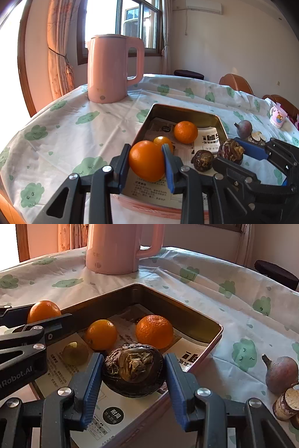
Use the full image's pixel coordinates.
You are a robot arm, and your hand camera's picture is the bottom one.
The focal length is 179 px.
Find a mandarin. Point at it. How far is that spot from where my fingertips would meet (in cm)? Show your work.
Where the fingertips would meet: pixel (133, 360), depth ~ 12.9 cm
Mandarin: pixel (154, 332), depth ~ 19.9 cm
Ahead = object depth - fingertip depth = 19.9 - 12.9 = 7.0 cm
Right of the fingertips ~ 2.4 cm
Down from the fingertips ~ -1.4 cm
Straight-line distance = sqrt(ahead**2 + right**2 + down**2) = sqrt(7.0**2 + 2.4**2 + (-1.4)**2) = 7.5 cm
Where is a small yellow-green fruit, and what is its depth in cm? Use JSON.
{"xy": [75, 352], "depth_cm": 17.8}
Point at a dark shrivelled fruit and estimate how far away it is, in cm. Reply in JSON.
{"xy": [133, 373], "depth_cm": 9.9}
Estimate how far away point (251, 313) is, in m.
0.300
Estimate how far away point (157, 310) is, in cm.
26.7
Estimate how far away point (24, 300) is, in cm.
29.7
